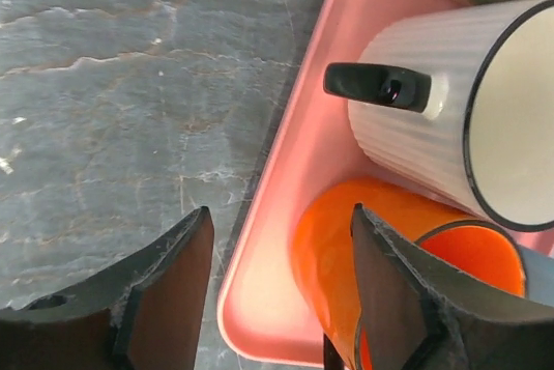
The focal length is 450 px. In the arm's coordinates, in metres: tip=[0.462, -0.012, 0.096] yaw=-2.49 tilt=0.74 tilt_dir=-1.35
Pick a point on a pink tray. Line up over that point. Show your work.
Pink tray: pixel (307, 145)
Where the gripper would land: (223, 164)
Offset right in the picture ≈ 0.045 m
Offset up in the picture ≈ 0.007 m
Picture right, in the arm's axes = (cos(yaw), sin(yaw)) = (cos(-2.49), sin(-2.49)) = (-0.795, -0.606)
Picture up, in the arm's axes = (-sin(yaw), cos(yaw)) = (0.606, -0.795)
Move = offset right * picture right + offset up * picture up = 0.045 * (-0.795, -0.606) + 0.007 * (0.606, -0.795) = (-0.032, -0.033) m
Goal = tip + move = (0.462, -0.012) + (-0.032, -0.033) = (0.430, -0.045) m
Length of the move = sqrt((-0.032)^2 + (-0.033)^2) = 0.046 m
Lined up before moving (within 0.02 m)? 0.046 >= 0.02, so no
